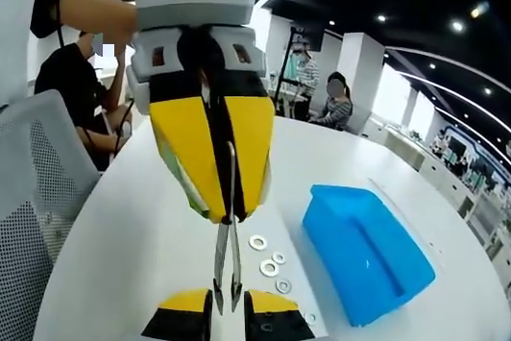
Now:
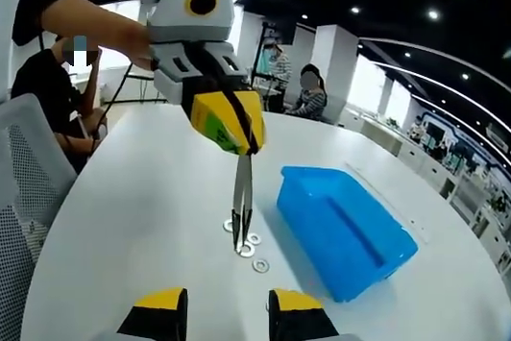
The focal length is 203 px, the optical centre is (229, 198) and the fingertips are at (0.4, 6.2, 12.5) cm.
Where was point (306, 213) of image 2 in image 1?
[331, 234]
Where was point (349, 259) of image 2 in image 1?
[368, 283]
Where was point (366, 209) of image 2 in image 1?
[389, 232]
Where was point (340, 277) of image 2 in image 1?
[359, 301]
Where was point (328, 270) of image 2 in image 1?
[349, 294]
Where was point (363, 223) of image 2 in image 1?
[385, 246]
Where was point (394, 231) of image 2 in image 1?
[413, 254]
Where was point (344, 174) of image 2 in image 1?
[370, 194]
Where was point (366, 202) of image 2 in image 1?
[389, 224]
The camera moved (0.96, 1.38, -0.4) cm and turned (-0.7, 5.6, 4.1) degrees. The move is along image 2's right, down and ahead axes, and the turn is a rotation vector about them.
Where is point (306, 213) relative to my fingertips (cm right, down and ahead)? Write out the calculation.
In image 1: (331, 234)
Lens distortion: too large to triangulate
Depth ≈ 20.1 cm
Right of the camera ≈ 8.1 cm
Down from the camera ≈ 1.5 cm
Offset = (right, down, depth) - fingertips = (8.1, 1.5, 20.1) - (0.4, 6.2, 12.5) = (7.7, -4.7, 7.6) cm
Would closing now pinch that exact spot? no
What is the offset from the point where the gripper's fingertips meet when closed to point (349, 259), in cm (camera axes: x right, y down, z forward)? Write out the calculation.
In image 1: (368, 283)
Lens distortion: too large to triangulate
Depth ≈ 14.4 cm
Right of the camera ≈ 10.0 cm
Down from the camera ≈ 5.1 cm
Offset = (right, down, depth) - fingertips = (10.0, 5.1, 14.4) - (0.4, 6.2, 12.5) = (9.6, -1.1, 1.9) cm
Would closing now pinch that exact spot? no
